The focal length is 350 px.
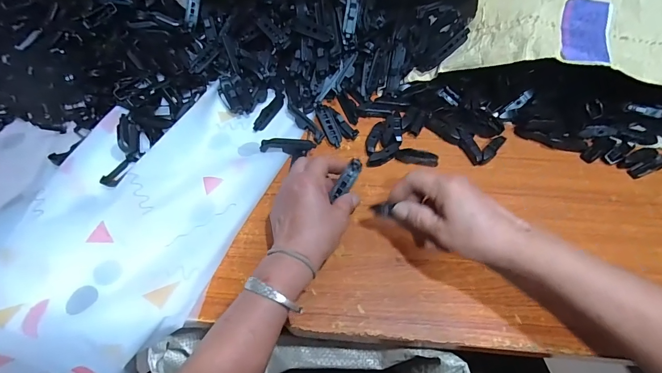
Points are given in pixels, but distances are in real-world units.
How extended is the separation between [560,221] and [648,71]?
201mm

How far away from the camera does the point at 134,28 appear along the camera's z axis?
0.570 m

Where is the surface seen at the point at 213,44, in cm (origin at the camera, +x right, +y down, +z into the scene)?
(-18.7, -22.5, 56.3)

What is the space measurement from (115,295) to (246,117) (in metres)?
0.283

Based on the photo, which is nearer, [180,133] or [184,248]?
[184,248]

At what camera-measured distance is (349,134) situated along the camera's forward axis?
1.577ft

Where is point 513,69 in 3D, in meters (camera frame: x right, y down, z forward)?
(0.246, -0.158, 0.476)

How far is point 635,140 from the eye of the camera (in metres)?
0.471

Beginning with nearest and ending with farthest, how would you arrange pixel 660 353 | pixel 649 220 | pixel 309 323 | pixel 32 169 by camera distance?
pixel 660 353 < pixel 309 323 < pixel 649 220 < pixel 32 169

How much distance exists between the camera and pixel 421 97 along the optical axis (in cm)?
49.9

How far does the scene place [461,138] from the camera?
473 mm

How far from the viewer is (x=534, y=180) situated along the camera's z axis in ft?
1.473

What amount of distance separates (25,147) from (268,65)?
1.201 feet

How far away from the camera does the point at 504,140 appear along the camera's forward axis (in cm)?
47.6

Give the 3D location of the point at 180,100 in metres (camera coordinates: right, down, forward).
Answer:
(-0.225, -0.128, 0.527)

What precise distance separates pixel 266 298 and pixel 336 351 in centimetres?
16.4

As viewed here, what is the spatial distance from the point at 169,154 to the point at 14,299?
220mm

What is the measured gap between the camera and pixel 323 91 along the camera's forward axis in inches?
20.21

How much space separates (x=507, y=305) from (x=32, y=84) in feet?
2.348

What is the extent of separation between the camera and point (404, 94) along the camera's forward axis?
1.668 ft

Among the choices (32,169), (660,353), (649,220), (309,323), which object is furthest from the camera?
(32,169)

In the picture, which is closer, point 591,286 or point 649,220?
point 591,286

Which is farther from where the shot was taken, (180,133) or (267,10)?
(267,10)
